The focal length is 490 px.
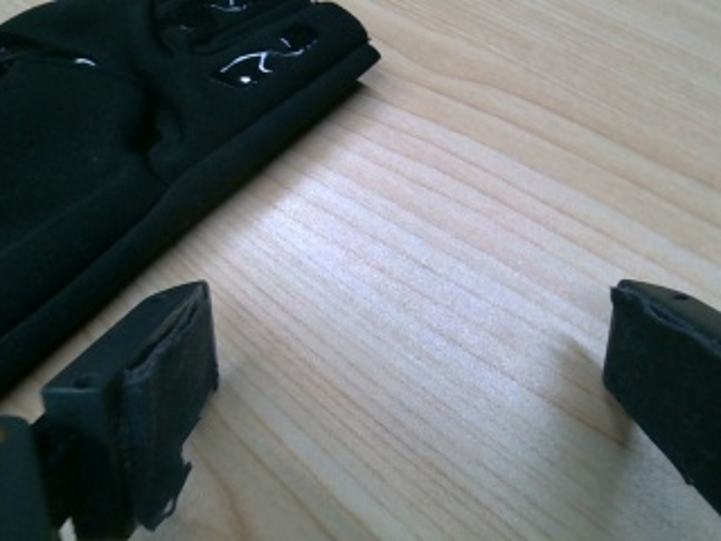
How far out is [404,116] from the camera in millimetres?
142

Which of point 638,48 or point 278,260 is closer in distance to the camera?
point 278,260

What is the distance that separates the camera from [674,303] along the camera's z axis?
0.251 ft

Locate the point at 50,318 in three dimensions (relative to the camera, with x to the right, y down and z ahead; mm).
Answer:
(-70, 11, 110)

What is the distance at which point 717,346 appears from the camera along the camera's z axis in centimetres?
6.4

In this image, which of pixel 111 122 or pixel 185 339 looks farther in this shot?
pixel 111 122

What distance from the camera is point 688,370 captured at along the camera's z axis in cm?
6.9

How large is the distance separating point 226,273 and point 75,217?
3.6 centimetres

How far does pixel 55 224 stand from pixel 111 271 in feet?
0.052

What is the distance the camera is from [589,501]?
99 millimetres

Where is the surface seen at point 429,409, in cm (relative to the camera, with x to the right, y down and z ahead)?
(1.5, 3.0, 10.7)

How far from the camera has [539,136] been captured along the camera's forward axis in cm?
13.9

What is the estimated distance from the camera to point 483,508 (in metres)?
0.099

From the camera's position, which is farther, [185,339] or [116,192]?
[116,192]

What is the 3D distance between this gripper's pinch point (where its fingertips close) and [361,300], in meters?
0.010

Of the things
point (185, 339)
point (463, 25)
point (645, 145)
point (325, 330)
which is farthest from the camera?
point (463, 25)

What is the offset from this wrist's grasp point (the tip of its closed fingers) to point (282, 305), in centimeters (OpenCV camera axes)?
(-2.8, 0.2, 0.2)

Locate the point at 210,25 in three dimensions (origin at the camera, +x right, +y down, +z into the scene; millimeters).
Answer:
(-44, -71, 143)

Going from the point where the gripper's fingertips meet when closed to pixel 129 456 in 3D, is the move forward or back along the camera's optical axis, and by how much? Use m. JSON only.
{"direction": "back", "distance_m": 0.050}

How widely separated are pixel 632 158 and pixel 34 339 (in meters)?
0.158

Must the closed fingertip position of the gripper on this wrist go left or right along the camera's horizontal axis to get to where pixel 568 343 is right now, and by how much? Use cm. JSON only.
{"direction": "right", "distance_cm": 3.8}

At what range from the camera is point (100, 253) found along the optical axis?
11.7 centimetres

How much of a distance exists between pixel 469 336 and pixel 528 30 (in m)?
0.111

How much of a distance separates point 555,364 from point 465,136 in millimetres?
67

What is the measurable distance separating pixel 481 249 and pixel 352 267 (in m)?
0.032

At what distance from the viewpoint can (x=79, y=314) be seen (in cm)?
11.4

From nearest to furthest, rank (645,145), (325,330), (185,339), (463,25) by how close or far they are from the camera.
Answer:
1. (185,339)
2. (325,330)
3. (645,145)
4. (463,25)
